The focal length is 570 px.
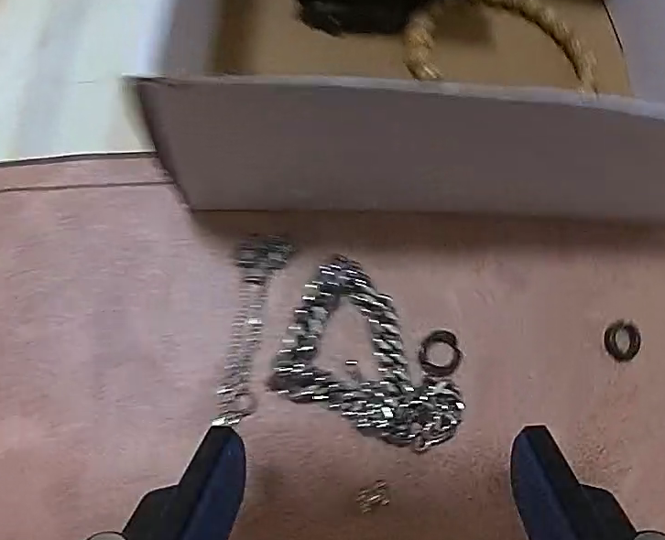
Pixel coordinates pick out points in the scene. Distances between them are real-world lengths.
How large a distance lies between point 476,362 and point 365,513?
55 millimetres

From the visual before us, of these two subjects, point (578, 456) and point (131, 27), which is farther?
point (131, 27)

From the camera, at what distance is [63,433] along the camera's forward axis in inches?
5.73

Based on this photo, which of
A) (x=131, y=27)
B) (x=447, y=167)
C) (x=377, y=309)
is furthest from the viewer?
(x=131, y=27)

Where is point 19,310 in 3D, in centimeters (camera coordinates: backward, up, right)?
(-15.5, -1.2, -9.7)

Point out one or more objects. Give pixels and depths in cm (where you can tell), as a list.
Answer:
- thinner chain [246,328]
- chunky silver chain [361,364]
- open white cardboard box [463,145]: 13.0 cm
- beaded bracelet [499,35]
- pink cloth [4,401]: 14.6 cm

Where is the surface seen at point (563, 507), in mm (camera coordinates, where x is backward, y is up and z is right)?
(-83, -40, 39)

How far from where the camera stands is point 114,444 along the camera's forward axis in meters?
0.146

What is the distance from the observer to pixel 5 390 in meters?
0.147

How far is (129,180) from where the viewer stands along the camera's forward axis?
17.0cm

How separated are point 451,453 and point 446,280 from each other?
0.052 meters

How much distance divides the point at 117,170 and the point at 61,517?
0.355 ft

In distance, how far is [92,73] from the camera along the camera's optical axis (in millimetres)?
181

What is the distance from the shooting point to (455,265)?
0.559 feet

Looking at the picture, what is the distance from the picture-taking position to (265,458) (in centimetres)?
14.9

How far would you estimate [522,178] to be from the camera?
15.0cm

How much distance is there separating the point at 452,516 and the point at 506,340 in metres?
0.056
